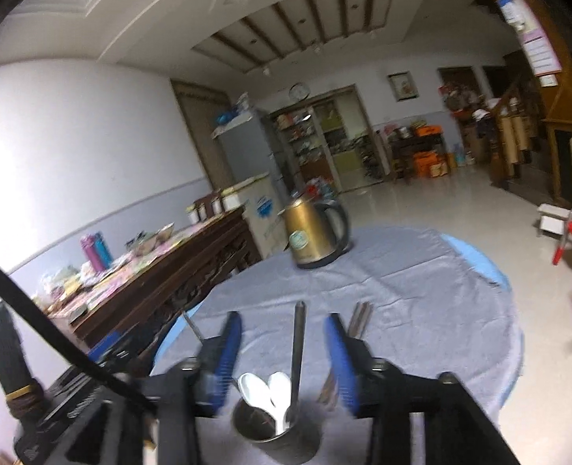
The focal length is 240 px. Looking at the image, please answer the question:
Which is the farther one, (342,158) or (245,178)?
(342,158)

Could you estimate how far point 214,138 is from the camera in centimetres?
311.1

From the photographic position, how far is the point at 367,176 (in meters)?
4.803

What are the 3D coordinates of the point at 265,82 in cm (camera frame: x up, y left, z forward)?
(305.7, 39.1, 424.0)

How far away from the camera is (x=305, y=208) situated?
0.697 meters

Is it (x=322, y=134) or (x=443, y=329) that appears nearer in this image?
(x=443, y=329)

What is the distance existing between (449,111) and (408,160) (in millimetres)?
1554

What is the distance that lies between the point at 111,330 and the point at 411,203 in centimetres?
309.6

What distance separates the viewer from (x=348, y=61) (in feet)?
12.213

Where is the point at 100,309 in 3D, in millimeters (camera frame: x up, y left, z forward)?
(-179, 459, 447)

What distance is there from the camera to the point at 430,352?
0.956 feet

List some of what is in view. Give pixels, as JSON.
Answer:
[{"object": "metal cup", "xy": [277, 434]}]

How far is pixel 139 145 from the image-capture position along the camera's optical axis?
72.36 inches

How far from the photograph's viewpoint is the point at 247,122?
9.705ft

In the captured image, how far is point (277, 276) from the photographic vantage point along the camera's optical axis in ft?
2.481

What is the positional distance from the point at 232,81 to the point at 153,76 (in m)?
1.822

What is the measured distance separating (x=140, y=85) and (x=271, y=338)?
2784mm

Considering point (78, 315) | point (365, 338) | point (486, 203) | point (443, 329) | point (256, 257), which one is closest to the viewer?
point (443, 329)
